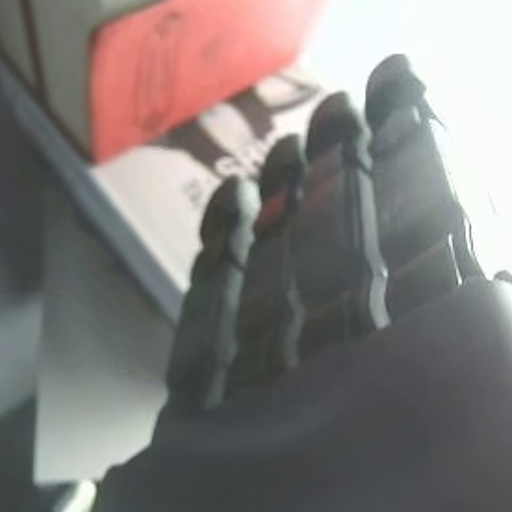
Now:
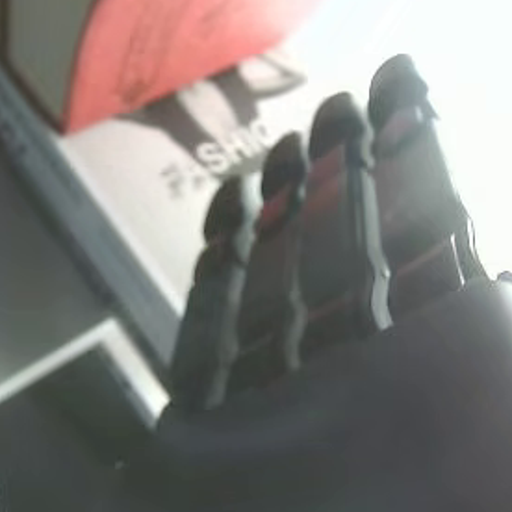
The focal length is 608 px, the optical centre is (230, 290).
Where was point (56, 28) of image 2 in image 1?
[72, 78]
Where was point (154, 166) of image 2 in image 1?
[178, 183]
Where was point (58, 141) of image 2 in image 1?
[92, 171]
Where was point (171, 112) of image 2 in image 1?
[192, 134]
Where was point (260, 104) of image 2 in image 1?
[276, 118]
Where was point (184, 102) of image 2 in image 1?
[204, 125]
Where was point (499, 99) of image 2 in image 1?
out of view
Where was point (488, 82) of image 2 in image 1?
out of view
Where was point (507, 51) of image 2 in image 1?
out of view
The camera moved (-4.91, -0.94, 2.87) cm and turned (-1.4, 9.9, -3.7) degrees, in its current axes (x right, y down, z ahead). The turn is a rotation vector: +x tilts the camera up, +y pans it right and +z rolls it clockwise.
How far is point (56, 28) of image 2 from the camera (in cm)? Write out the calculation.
In image 1: (72, 78)
Lens distortion: small
With the camera's turn undone = (72, 78) rotated by (1.4, -9.9, 3.7) degrees = (-33, 33)
Parallax in x = -33 - 56 = -89 px
Pixels from centre = -33 - 230 = -263 px
Depth = (focal length · move right - pixels from centre · move ahead) / parallax = (608 · (-4.91) - (-263) · 2.87) / (-89) = (-2985.28 - (-754.81)) / (-89) = -2230.47 / (-89) = 25.1 cm
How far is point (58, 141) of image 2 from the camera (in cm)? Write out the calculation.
In image 1: (92, 171)
Lens distortion: small
With the camera's turn undone = (92, 171) rotated by (1.4, -9.9, 3.7) degrees = (-16, 136)
Parallax in x = -16 - 58 = -74 px
Pixels from centre = -16 - 230 = -246 px
Depth = (focal length · move right - pixels from centre · move ahead) / parallax = (608 · (-4.91) - (-246) · 2.87) / (-74) = (-2985.28 - (-706.02)) / (-74) = -2279.26 / (-74) = 30.8 cm
